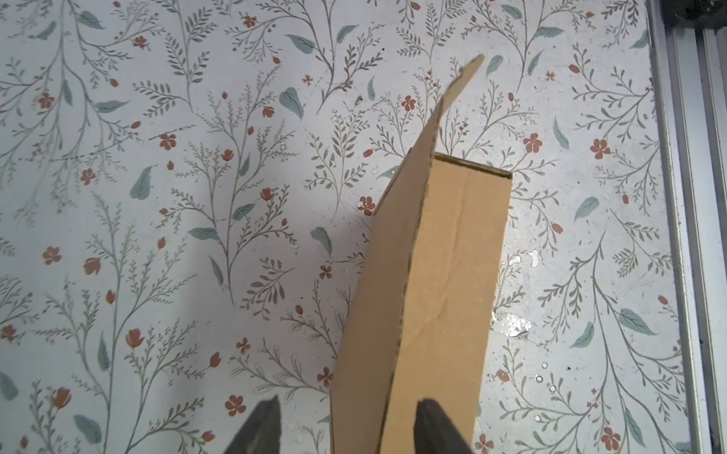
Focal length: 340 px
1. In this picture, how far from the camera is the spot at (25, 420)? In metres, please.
0.27 metres
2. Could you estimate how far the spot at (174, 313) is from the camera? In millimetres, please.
291 millimetres
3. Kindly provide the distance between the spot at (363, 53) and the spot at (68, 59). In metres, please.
0.29 metres
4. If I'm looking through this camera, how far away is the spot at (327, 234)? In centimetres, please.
31 centimetres
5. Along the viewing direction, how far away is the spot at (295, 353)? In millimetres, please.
289 millimetres
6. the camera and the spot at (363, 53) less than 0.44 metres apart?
yes
